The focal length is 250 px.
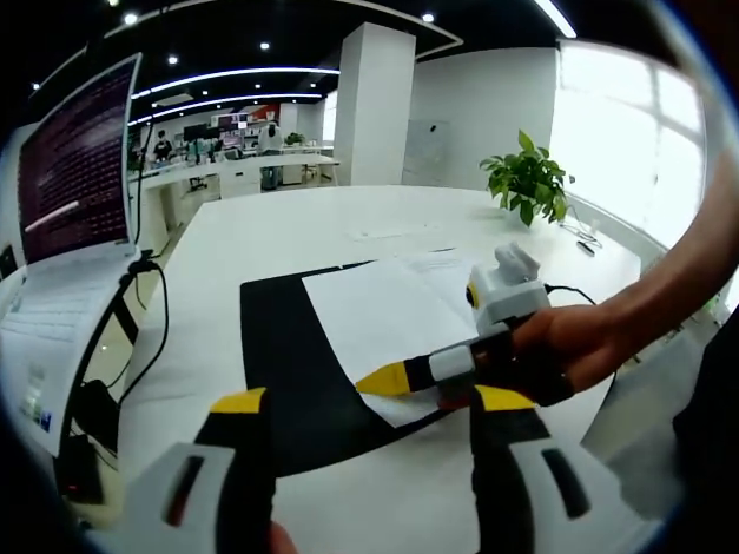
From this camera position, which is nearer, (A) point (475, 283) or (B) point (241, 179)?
(A) point (475, 283)

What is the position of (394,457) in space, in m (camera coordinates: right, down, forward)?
(0.022, 0.165, 0.182)

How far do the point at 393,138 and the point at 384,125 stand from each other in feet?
0.683

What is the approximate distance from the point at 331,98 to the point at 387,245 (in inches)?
281.10

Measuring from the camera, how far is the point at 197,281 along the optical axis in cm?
38.6

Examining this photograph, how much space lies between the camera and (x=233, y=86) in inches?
161.46

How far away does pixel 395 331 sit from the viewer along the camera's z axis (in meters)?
0.321

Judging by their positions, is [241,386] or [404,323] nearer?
[241,386]

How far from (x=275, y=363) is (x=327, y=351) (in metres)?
0.065

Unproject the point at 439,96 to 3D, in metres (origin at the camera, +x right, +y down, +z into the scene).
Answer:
(0.983, -2.575, 2.750)

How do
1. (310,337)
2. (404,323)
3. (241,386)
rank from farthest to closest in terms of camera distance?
(404,323) → (310,337) → (241,386)

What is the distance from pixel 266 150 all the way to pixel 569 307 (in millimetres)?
4669

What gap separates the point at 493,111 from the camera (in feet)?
7.074

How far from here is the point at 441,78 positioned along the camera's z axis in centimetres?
260.9

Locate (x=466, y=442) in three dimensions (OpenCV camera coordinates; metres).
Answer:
(0.095, 0.164, 0.193)

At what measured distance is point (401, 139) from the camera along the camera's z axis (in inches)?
110.75

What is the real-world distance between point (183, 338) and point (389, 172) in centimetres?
312.6

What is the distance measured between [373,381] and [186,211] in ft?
13.577

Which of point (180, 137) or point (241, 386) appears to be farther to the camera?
point (180, 137)

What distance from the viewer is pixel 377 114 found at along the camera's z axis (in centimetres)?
247.8

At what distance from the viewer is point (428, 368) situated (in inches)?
7.42

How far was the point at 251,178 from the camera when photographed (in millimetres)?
1967

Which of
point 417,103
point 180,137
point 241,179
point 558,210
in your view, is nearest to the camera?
point 558,210
